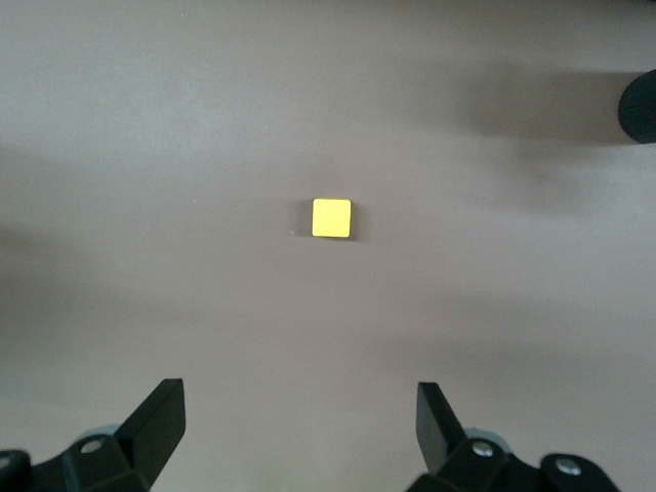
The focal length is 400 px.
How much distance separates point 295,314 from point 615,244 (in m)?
0.479

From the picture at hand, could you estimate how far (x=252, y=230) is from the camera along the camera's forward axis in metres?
0.585

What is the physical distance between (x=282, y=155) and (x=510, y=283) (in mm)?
383

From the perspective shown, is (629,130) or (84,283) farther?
(84,283)

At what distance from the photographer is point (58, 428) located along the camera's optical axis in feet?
2.108

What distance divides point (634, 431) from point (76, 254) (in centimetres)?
90.2

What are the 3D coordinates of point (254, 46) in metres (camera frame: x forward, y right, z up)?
(0.548, -0.105, 0.279)

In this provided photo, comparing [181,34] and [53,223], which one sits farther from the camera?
[53,223]

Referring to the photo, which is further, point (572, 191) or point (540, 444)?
point (540, 444)

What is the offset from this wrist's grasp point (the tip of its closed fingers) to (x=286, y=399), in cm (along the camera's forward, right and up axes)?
(45.8, -5.9, -17.9)

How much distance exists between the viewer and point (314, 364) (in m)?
0.612

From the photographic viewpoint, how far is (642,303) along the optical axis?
0.582 meters

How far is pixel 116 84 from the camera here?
0.561 meters

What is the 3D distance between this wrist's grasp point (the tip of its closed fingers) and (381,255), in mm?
432

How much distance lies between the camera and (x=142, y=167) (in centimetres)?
57.7

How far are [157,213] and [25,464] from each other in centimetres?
51.0

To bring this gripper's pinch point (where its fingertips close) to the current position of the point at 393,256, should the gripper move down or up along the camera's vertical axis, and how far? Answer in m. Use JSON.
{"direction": "up", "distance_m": 0.046}

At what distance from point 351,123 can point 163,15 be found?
30.0 centimetres

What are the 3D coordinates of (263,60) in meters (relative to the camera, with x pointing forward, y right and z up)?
(0.550, -0.093, 0.260)

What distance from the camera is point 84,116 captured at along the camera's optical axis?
56.9 cm

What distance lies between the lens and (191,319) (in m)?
0.608

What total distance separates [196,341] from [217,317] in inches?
2.12

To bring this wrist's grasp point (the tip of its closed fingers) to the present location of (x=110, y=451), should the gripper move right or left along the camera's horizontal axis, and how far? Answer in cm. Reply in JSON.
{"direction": "left", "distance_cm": 4.9}

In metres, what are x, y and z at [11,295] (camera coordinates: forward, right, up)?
(0.612, -0.497, -0.075)

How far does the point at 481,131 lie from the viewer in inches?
21.83
